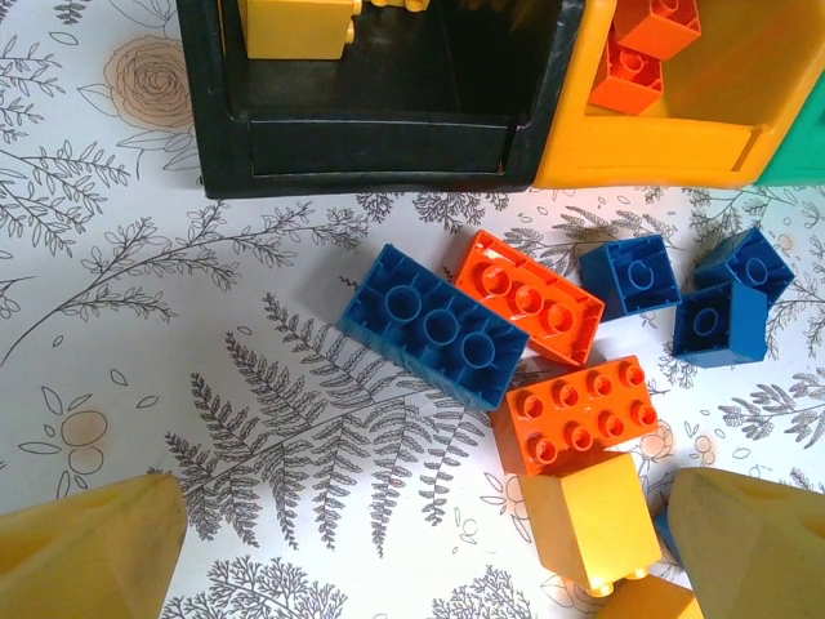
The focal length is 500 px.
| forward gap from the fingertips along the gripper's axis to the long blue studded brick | 94 mm |
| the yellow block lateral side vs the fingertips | Right |
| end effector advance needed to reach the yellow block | 53 mm |
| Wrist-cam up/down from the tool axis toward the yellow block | Down |
